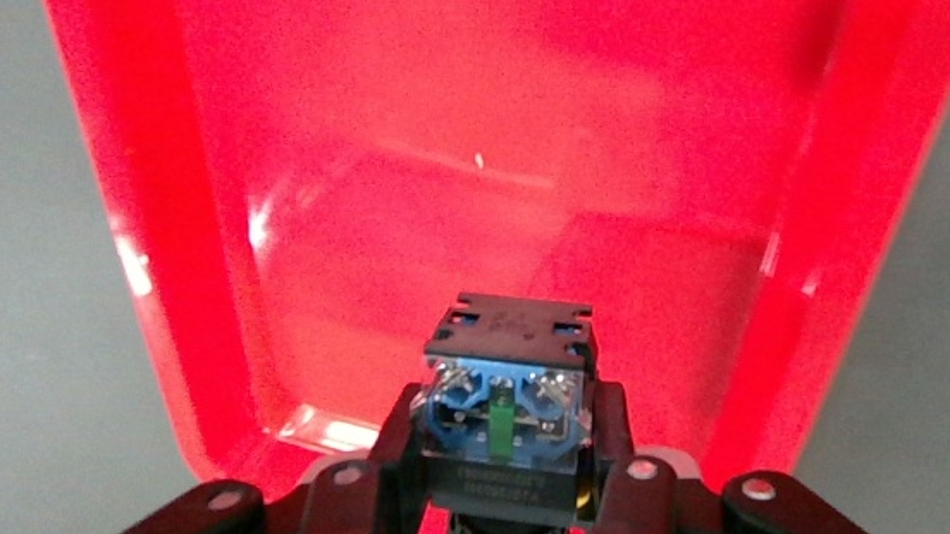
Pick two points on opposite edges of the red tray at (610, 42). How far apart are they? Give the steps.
Physical size ~ 26.7 cm
Edges: (86, 136), (931, 136)
Apparent size = 931 - 86 = 845 px
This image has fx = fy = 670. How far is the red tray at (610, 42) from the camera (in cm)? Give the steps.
Distance from the camera = focal length * physical size / apparent size = 670 * 26.7 / 845 = 21.2 cm
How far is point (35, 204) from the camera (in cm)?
30.0
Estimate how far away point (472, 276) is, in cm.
26.3
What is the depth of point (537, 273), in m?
0.255
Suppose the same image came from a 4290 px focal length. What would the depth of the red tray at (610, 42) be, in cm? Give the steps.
Distance from the camera = focal length * physical size / apparent size = 4290 * 26.7 / 845 = 135.6 cm
